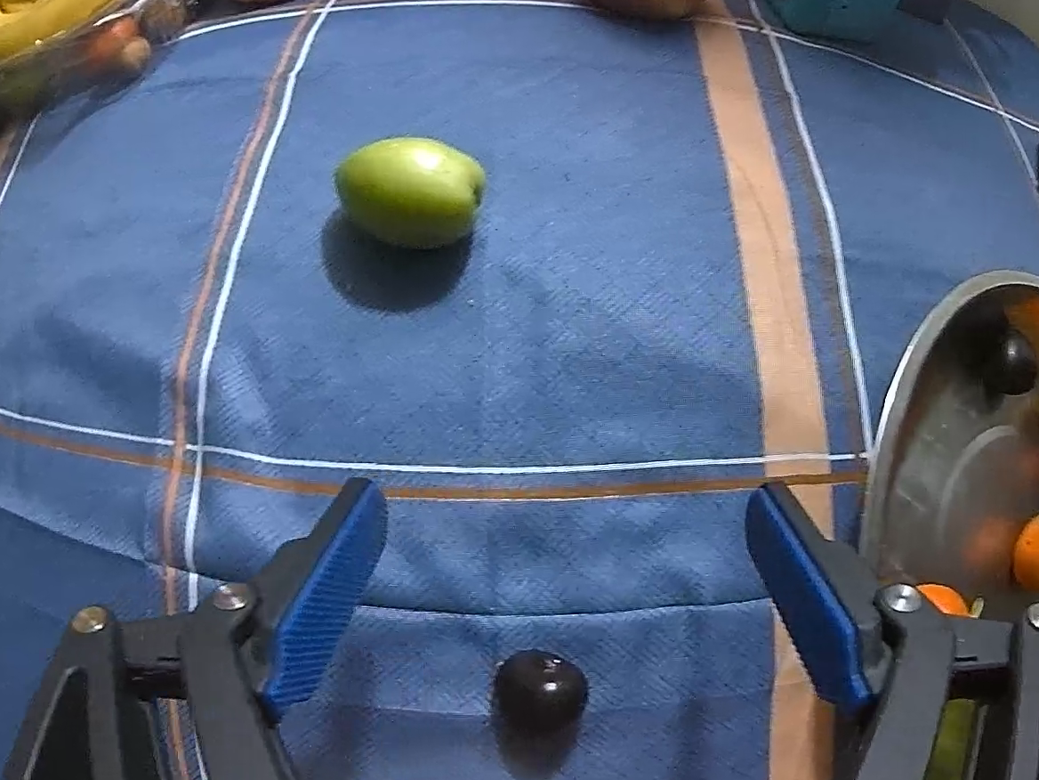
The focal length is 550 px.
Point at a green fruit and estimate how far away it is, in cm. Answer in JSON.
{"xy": [415, 191], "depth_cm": 15.9}
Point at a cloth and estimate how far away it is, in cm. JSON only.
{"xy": [139, 356], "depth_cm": 15.8}
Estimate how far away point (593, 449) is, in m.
0.16
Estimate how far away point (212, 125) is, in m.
0.20
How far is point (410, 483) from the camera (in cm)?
15.5
